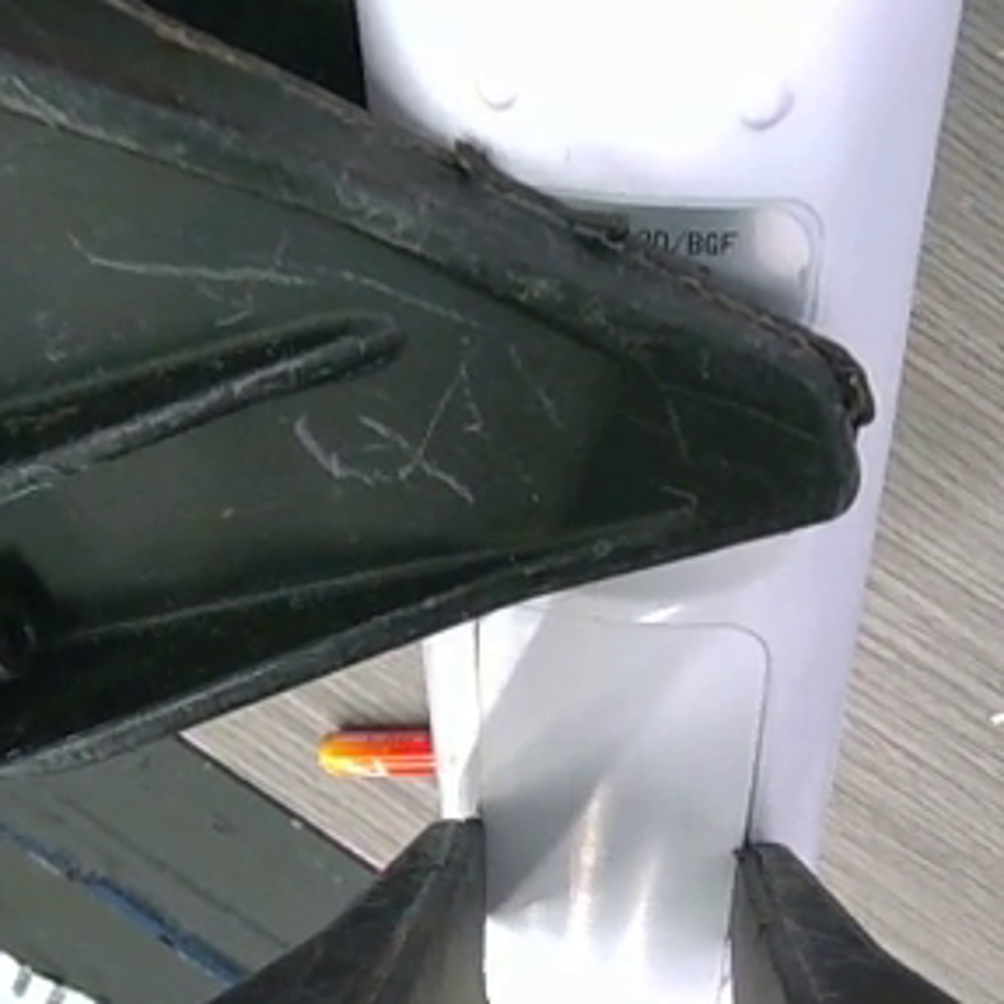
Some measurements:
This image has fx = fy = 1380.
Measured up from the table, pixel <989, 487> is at 0 millimetres.
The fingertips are 133 millimetres off the table.
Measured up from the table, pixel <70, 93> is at 172 millimetres.
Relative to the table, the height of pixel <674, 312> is 157 millimetres.
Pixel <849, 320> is 143 millimetres above the table.
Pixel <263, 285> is 163 millimetres above the table.
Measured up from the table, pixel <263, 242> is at 164 millimetres.
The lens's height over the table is 251 millimetres.
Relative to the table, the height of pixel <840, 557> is 133 millimetres.
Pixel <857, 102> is 147 millimetres above the table.
